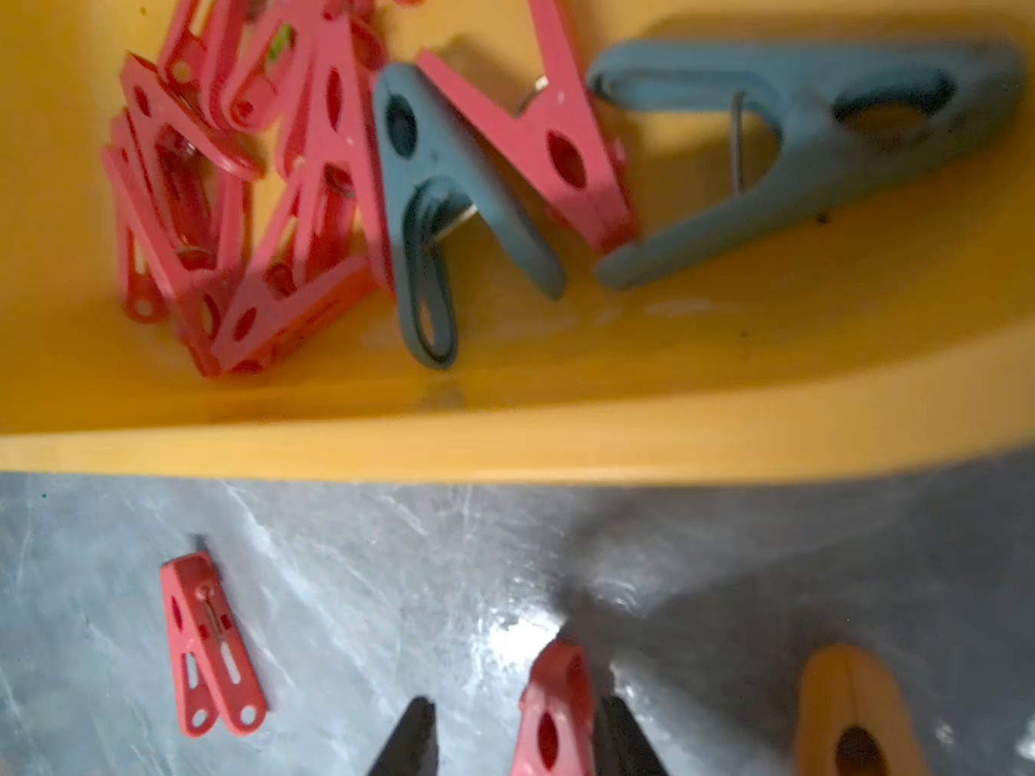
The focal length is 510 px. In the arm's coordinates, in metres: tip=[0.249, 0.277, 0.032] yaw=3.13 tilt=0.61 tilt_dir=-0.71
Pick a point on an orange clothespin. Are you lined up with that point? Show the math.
Orange clothespin: at (862, 770)
Going straight down, the gripper lands at: (526, 693)
Offset right in the image ≈ 0.057 m
Offset up in the image ≈ 0.002 m
Image right, in the arm's axes = (cos(yaw), sin(yaw)) = (cos(3.13), sin(3.13)) = (-1.000, 0.012)
Image up, in the arm's axes = (-sin(yaw), cos(yaw)) = (-0.012, -1.000)
Move = offset right · image right + offset up · image up = 0.057 · (-1.000, 0.012) + 0.002 · (-0.012, -1.000) = (-0.057, -0.001) m
Target = tip + move = (0.249, 0.277) + (-0.057, -0.001) = (0.192, 0.276) m
Length of the move = √((-0.057)² + (-0.001)²) = 0.057 m
Lined up (within 0.02 m)? 0.057 ≥ 0.02, so no
